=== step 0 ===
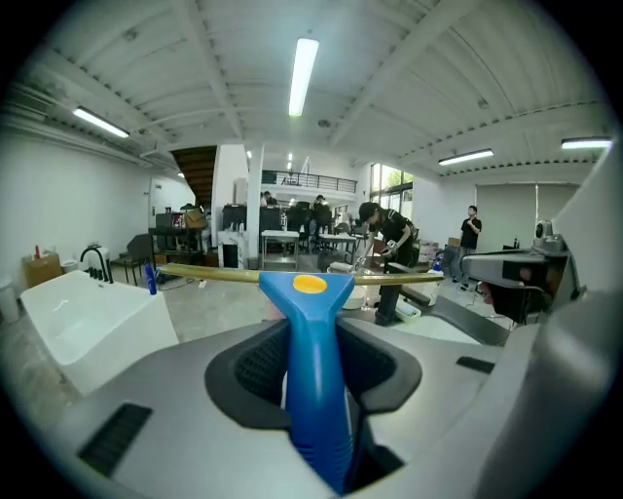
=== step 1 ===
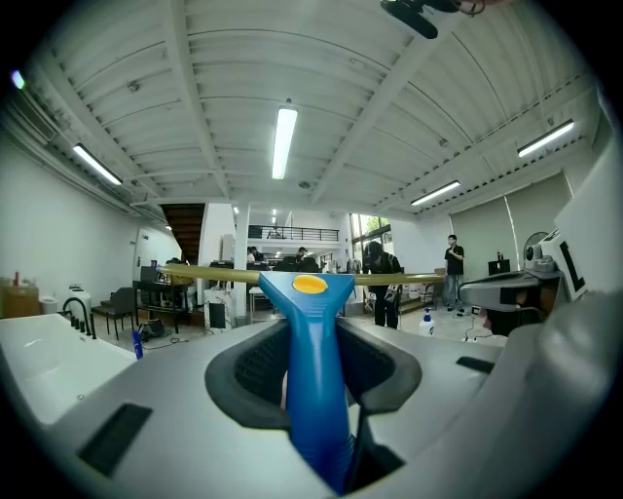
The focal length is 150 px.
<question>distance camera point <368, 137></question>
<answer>The depth is 1.85 m.</answer>
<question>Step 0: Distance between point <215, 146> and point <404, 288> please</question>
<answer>It comes to 4.51 m.</answer>
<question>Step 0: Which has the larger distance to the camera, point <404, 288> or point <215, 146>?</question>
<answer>The more distant is point <215, 146>.</answer>
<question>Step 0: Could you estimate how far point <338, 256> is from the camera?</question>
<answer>Approximately 3.58 m.</answer>
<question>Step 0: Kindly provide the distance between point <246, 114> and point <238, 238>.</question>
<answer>Best guess: 2.42 m.</answer>
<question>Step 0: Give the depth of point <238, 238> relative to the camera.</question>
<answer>2.61 m, roughly.</answer>
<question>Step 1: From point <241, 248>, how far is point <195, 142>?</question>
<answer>I'd say 2.19 m.</answer>
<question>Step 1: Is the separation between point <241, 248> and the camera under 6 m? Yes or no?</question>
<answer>Yes</answer>
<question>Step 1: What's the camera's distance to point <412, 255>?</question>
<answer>It's roughly 4.75 m from the lens.</answer>
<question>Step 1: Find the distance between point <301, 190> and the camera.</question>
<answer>The depth is 3.44 m.</answer>
